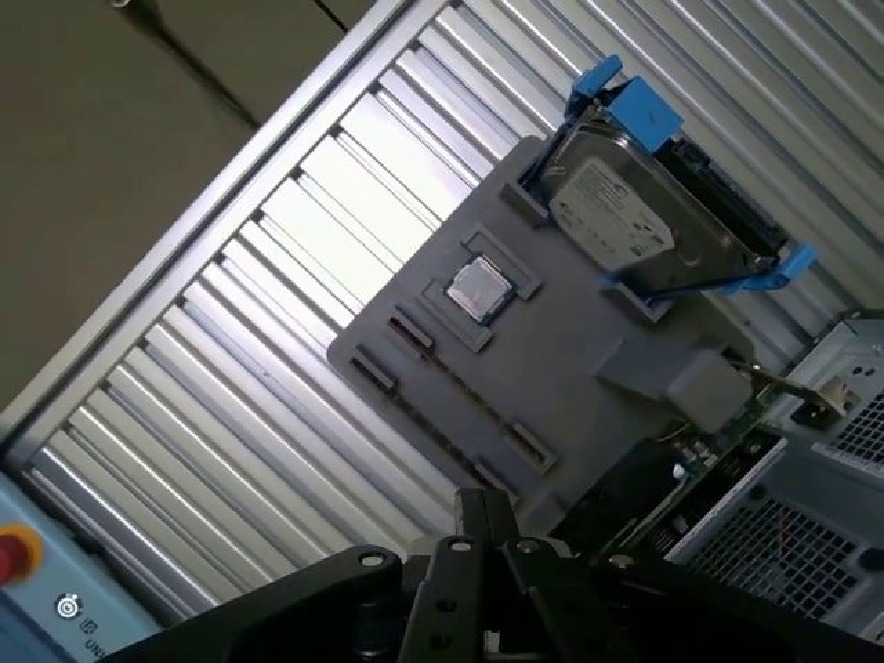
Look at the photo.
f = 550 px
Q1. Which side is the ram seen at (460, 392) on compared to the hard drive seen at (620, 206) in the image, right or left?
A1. Left

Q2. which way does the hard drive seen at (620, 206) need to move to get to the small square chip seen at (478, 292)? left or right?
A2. Left

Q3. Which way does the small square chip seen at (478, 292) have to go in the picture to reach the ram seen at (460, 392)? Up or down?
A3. Down

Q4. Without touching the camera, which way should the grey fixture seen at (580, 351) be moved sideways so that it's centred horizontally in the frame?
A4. Left

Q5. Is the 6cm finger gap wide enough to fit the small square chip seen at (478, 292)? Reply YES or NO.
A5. YES

